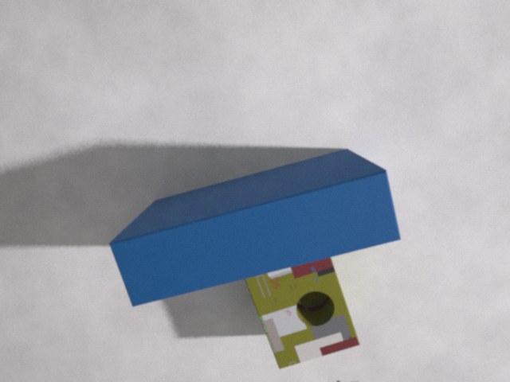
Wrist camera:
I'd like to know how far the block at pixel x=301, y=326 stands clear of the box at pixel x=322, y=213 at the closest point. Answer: 0.6 centimeters.
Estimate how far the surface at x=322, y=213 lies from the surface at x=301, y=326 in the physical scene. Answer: 8.6 centimeters.
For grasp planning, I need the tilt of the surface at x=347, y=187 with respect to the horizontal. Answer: 1 deg.
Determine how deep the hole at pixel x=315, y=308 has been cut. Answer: 2.1 centimeters.
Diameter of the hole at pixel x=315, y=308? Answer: 2.1 centimeters.
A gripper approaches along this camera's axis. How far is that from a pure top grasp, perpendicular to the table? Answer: 12 deg.
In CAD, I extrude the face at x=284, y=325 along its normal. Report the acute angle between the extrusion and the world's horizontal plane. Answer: 90 deg.
